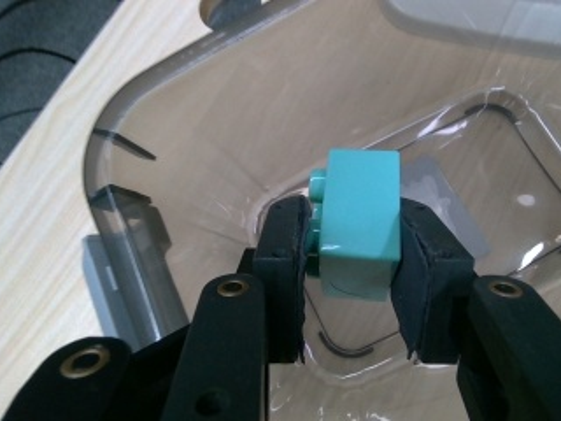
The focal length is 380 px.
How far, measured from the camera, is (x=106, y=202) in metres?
0.13

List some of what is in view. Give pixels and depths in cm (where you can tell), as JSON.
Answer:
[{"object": "turquoise brick", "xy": [358, 218], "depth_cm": 9.5}, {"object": "clear bin", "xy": [163, 97]}]

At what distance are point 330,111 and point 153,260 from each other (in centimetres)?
16.9

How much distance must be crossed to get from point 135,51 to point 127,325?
0.787 ft

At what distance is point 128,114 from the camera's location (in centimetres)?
13.8

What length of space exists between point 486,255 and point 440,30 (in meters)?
0.15

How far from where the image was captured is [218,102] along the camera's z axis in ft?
0.53

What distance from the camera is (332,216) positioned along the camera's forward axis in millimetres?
96

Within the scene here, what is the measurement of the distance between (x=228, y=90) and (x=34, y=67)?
127.9cm

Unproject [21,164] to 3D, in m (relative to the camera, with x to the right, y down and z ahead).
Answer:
(-0.196, -0.036, 0.308)

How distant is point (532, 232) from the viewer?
0.21 metres

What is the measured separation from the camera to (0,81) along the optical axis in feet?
3.87

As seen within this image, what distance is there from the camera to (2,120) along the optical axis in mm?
1151

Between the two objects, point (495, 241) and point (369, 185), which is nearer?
point (369, 185)

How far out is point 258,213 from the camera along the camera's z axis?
0.26 metres

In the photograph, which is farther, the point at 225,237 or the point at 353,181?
the point at 225,237

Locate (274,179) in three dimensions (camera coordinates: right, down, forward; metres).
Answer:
(-0.003, -0.021, 0.257)

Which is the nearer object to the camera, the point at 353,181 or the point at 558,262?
the point at 353,181
